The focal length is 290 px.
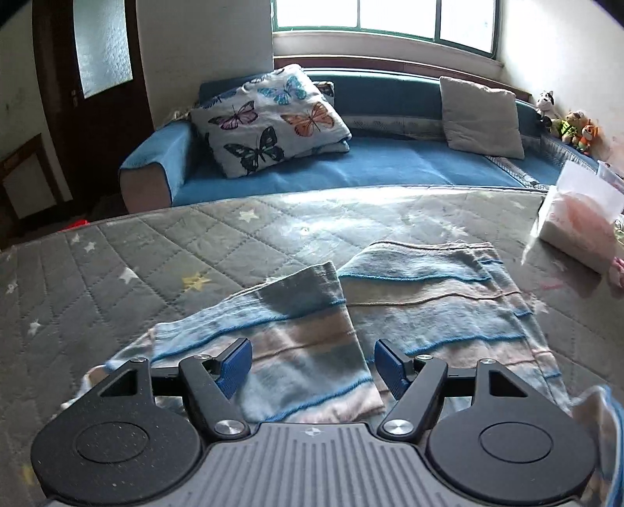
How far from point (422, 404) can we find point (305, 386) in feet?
0.33

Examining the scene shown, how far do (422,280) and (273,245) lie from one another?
0.473 feet

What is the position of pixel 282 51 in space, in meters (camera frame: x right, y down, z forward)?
(-0.239, -1.635, 1.666)

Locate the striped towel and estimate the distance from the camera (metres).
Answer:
(390,308), 0.216 metres

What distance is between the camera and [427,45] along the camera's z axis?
1.67m

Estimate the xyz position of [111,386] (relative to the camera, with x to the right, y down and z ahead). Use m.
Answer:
(-0.066, 0.037, 0.072)

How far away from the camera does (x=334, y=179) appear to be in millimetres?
1079

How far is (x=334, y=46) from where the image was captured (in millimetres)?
1676

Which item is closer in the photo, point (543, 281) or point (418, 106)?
point (543, 281)

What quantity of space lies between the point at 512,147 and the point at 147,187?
6.445 feet

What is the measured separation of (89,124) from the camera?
139.3cm

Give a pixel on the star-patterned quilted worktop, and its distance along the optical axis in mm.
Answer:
(156, 273), 257 mm

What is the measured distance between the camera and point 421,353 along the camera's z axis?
19.1 centimetres

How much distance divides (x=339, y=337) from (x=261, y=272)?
10.3 cm

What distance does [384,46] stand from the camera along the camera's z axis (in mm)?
1684

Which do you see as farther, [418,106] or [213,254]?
[418,106]

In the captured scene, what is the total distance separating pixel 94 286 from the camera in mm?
243

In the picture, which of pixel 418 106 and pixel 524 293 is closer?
pixel 524 293

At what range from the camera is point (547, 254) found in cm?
27.2
